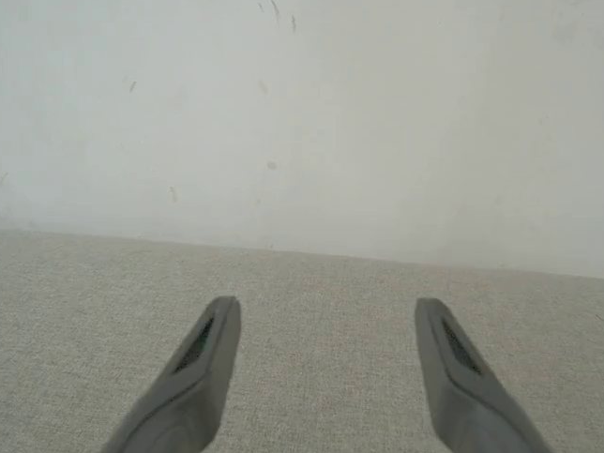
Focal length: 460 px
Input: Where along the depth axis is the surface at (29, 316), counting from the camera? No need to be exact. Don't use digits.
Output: three hundred forty millimetres
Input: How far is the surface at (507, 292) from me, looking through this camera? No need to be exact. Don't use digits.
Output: four hundred five millimetres
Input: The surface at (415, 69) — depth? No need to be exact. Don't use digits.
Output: four hundred seventy-six millimetres
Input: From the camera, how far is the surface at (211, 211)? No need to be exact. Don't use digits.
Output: five hundred ninety-one millimetres
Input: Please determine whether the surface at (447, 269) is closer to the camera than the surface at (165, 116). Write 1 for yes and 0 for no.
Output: 1
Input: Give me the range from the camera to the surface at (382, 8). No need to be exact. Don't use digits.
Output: four hundred fifty-four millimetres
